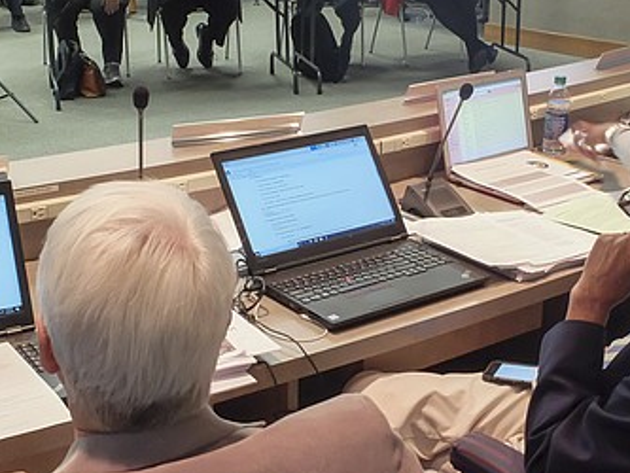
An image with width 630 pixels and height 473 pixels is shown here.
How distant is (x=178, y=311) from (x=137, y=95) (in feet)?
3.89

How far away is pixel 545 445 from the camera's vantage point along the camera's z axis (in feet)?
5.63

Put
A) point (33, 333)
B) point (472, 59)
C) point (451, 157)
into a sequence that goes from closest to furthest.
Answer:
point (33, 333) → point (451, 157) → point (472, 59)

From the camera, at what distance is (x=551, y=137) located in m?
3.33

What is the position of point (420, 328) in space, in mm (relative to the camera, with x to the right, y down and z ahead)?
(200, 173, 2274)

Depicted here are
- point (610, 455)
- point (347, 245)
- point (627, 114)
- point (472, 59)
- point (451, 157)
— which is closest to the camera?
point (610, 455)

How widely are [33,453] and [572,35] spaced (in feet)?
22.7

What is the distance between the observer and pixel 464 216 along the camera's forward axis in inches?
111

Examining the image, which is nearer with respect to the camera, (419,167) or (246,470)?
(246,470)

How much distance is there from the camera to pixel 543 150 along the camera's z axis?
3333mm

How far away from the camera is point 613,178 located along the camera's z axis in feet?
10.3

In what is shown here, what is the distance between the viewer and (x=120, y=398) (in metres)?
1.17

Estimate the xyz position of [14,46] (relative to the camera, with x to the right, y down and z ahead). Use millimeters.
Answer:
(-2047, -1297, 8296)

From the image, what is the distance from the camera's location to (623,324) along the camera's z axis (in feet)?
10.3

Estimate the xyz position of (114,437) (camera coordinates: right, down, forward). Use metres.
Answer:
(-0.19, 0.20, 1.18)

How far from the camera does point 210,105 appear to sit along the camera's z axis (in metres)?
6.71

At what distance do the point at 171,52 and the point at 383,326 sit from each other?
5.88 meters

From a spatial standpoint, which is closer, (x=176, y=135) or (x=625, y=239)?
(x=625, y=239)

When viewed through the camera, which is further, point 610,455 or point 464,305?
point 464,305

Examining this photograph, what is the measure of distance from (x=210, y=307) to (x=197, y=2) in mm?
6508

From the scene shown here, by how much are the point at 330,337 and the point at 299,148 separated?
47cm

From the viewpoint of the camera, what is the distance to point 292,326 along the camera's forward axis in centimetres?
222

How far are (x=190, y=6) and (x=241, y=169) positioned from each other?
5302 mm
